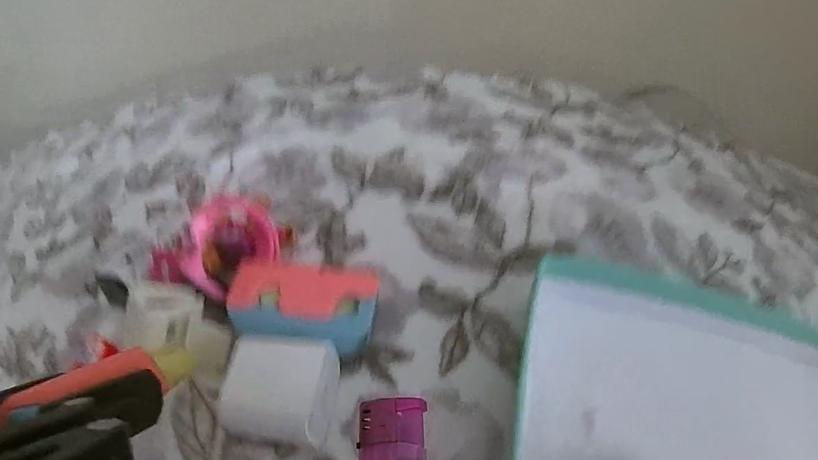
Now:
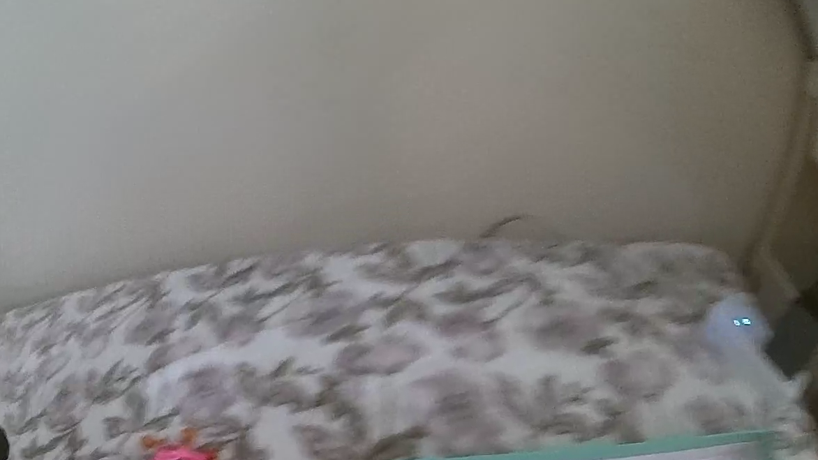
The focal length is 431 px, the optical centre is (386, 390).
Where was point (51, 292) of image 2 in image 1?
[104, 107]
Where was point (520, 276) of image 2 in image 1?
[666, 138]
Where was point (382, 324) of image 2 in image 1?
[517, 139]
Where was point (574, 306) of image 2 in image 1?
[723, 180]
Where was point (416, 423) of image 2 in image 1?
[566, 236]
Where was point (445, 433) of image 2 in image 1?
[600, 256]
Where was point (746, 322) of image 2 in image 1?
out of view
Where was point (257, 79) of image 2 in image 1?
out of view
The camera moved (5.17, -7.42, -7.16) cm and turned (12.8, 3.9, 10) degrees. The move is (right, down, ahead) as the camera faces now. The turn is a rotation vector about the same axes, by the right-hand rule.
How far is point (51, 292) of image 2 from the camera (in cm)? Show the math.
In image 1: (104, 107)
Lens distortion: too large to triangulate
Estimated depth ≈ 54.3 cm
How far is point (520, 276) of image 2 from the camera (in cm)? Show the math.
In image 1: (666, 138)
Lens distortion: too large to triangulate
Estimated depth ≈ 38.8 cm
